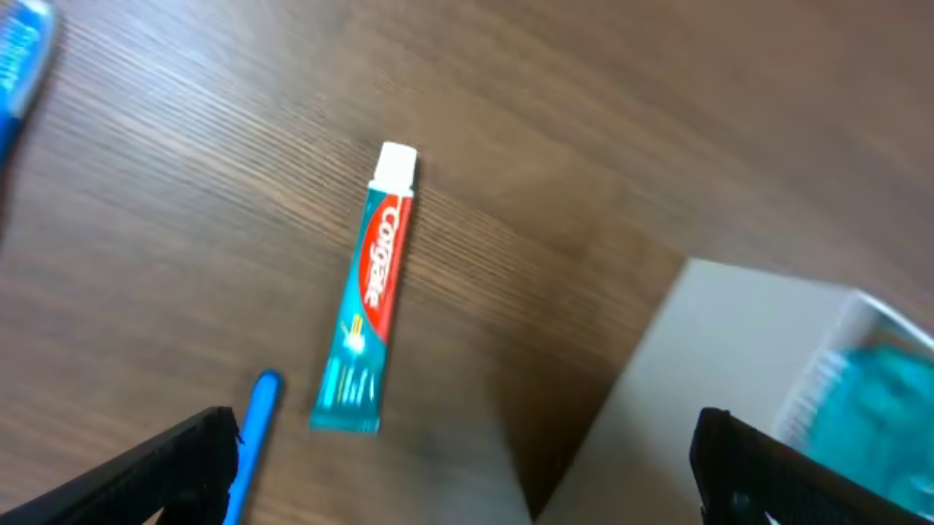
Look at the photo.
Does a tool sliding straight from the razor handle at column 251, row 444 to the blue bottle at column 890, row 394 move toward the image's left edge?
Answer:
no
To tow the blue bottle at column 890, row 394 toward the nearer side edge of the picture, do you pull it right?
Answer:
yes
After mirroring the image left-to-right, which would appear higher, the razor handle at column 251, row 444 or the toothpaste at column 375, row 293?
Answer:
the toothpaste
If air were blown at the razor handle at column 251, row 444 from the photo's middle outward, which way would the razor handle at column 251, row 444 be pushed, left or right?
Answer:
left
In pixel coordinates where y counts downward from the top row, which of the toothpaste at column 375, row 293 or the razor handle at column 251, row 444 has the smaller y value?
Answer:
the toothpaste
